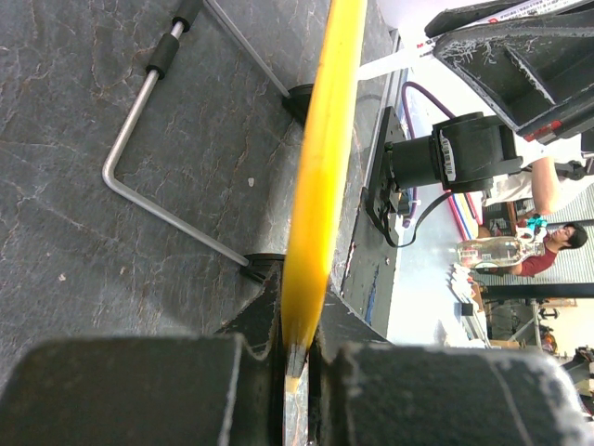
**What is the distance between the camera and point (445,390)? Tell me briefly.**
Measured from the camera, point (445,390) is 0.032 metres away.

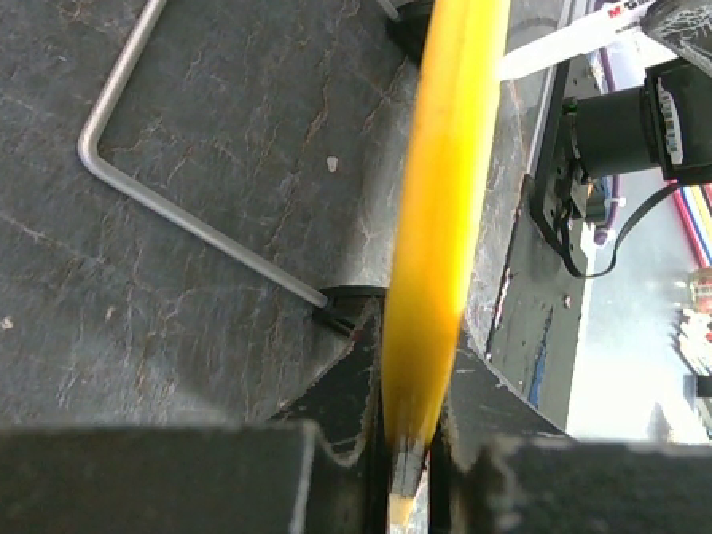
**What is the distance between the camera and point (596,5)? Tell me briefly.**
Measured from the camera, point (596,5) is 0.587 metres away.

